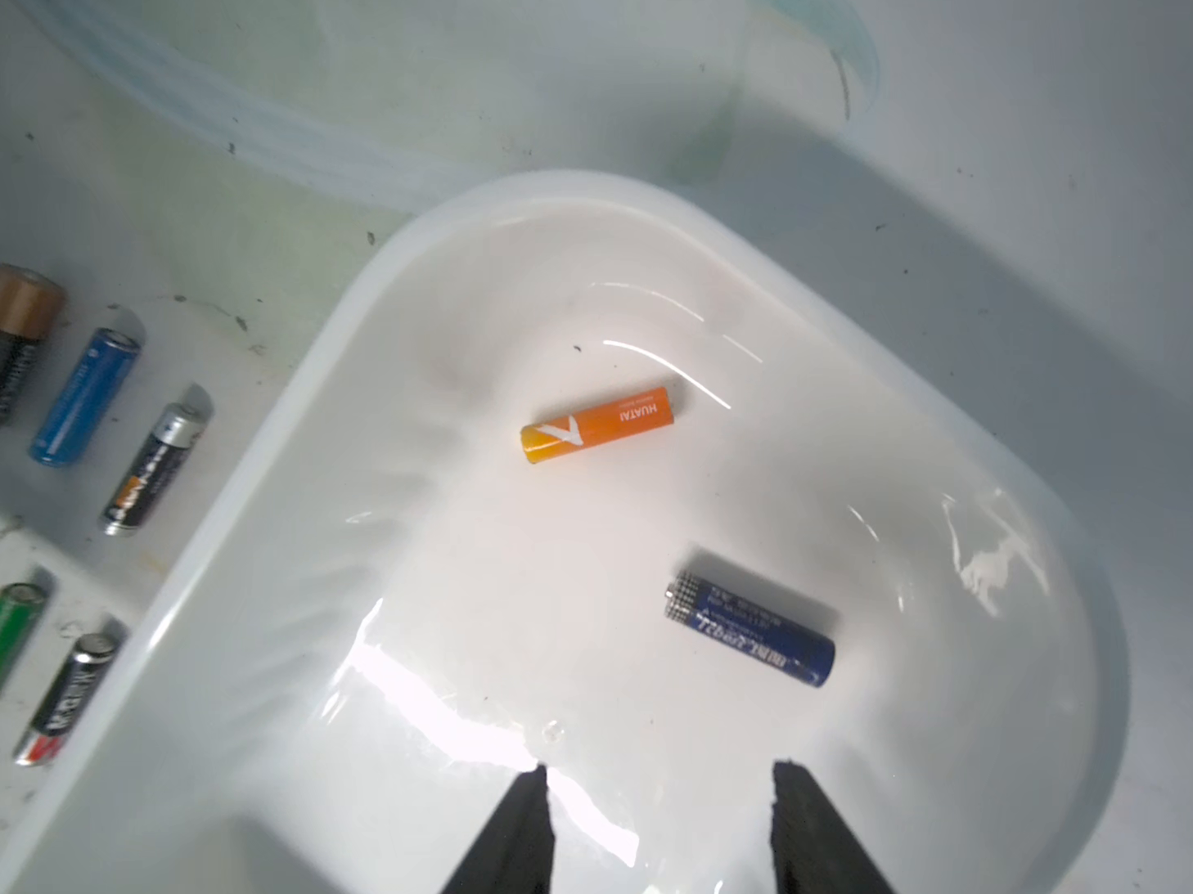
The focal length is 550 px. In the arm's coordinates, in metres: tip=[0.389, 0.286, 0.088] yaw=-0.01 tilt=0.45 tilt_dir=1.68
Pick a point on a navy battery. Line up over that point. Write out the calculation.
Navy battery: at (751, 630)
Where the gripper would land: (658, 648)
Error right in the picture: about 0.027 m
Error up in the picture: about 0.008 m
Picture right, in the arm's axes = (cos(yaw), sin(yaw)) = (cos(-0.01), sin(-0.01)) = (1.000, -0.010)
Picture up, in the arm's axes = (-sin(yaw), cos(yaw)) = (0.010, 1.000)
Move = error right * picture right + error up * picture up = 0.027 * (1.000, -0.010) + 0.008 * (0.010, 1.000) = (0.027, 0.008) m
New position = tip + move = (0.389, 0.286) + (0.027, 0.008) = (0.416, 0.294) m
Distance to move = sqrt(0.027^2 + 0.008^2) = 0.028 m
Lined up to begin with (within 0.02 m)? 0.028 >= 0.02, so no
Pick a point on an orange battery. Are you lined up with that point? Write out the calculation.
Orange battery: at (597, 426)
Where the gripper would land: (658, 648)
Error right in the picture: about -0.018 m
Error up in the picture: about 0.062 m
Picture right, in the arm's axes = (cos(yaw), sin(yaw)) = (cos(-0.01), sin(-0.01)) = (1.000, -0.010)
Picture up, in the arm's axes = (-sin(yaw), cos(yaw)) = (0.010, 1.000)
Move = error right * picture right + error up * picture up = -0.018 * (1.000, -0.010) + 0.062 * (0.010, 1.000) = (-0.017, 0.062) m
New position = tip + move = (0.389, 0.286) + (-0.017, 0.062) = (0.372, 0.348) m
Distance to move = sqrt((-0.017)^2 + 0.062^2) = 0.064 m
Lined up (within 0.02 m)? 0.064 >= 0.02, so no
